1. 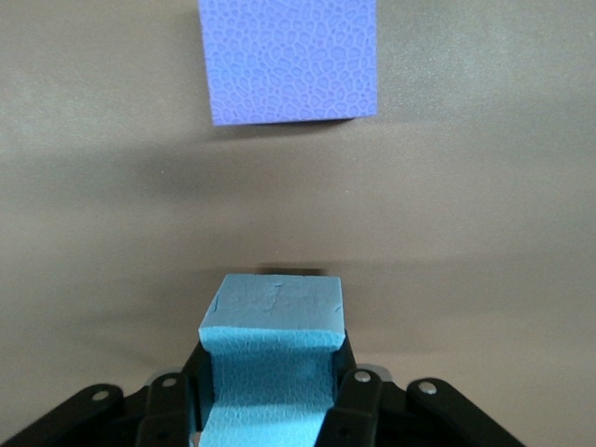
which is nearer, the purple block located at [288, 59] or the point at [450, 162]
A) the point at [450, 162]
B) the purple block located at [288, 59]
B
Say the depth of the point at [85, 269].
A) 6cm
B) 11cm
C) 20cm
C
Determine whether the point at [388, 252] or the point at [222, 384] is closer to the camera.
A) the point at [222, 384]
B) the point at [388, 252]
A
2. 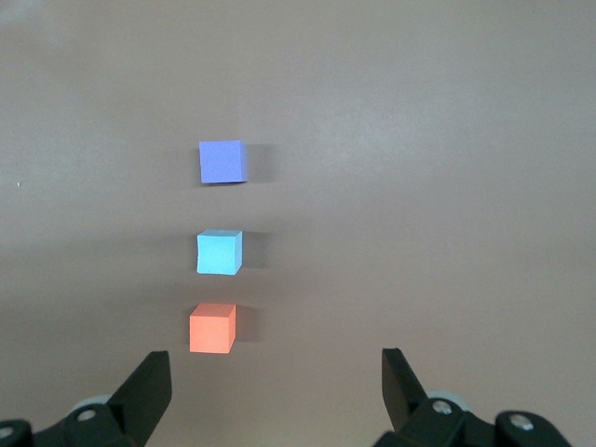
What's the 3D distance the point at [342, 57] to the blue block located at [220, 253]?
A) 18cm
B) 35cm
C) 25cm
B
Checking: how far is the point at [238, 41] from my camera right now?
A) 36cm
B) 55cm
B
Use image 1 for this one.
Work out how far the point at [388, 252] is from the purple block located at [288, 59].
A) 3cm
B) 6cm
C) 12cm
C
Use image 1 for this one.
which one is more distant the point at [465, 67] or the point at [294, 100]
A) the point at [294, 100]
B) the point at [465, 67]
B
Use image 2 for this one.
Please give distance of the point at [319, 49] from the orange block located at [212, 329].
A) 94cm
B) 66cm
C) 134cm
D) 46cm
D
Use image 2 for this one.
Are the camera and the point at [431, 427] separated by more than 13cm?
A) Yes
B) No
B
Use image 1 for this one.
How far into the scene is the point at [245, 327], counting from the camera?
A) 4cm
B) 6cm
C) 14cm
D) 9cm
C
